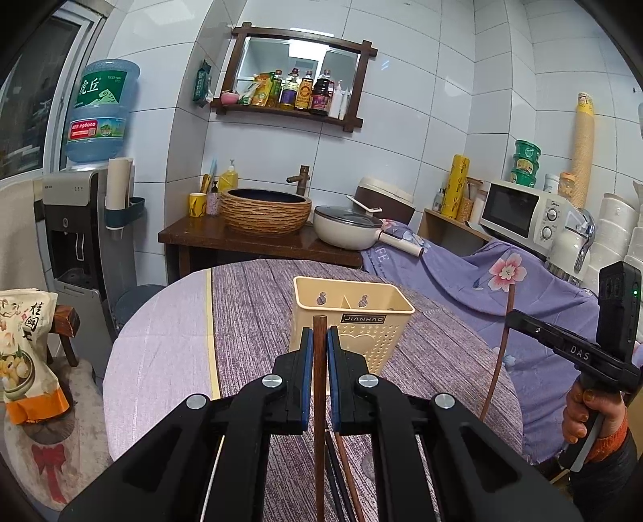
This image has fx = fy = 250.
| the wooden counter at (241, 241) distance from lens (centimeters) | 84.7 |
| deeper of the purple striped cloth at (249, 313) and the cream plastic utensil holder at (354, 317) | purple striped cloth |
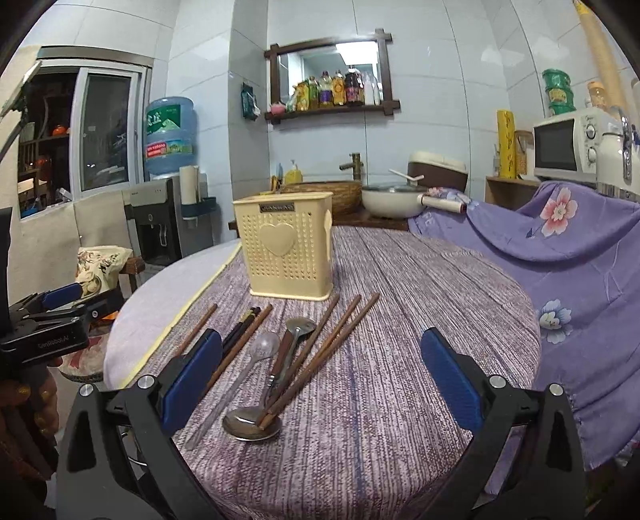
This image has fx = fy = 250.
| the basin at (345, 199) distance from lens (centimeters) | 102.4 |
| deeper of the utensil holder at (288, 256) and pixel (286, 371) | utensil holder at (288, 256) |
